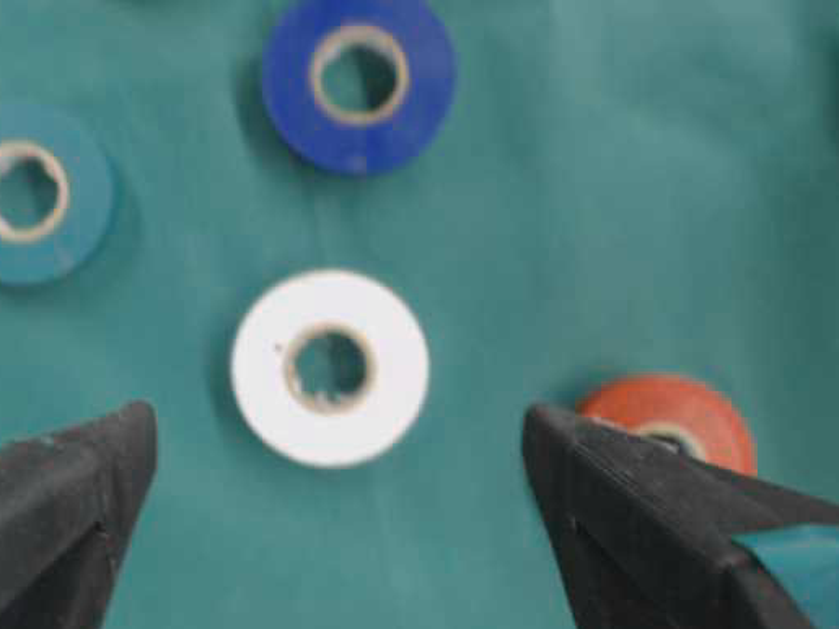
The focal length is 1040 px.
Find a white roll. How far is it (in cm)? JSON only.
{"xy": [329, 370], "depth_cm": 42.9}
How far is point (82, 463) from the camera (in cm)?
13.2
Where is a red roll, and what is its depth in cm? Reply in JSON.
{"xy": [667, 414], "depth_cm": 41.1}
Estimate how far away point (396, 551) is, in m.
0.435
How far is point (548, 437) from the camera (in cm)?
15.3
